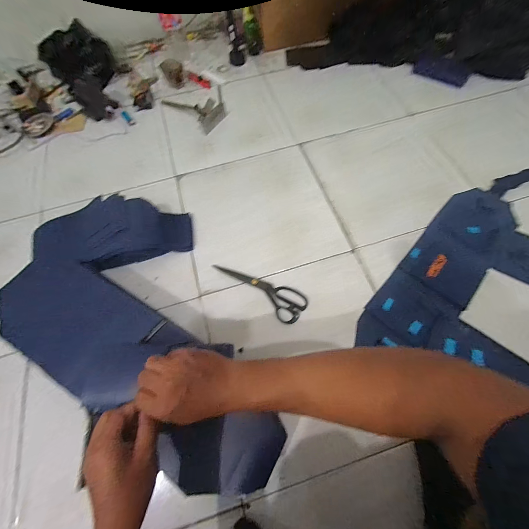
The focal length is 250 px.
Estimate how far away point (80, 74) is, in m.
0.799
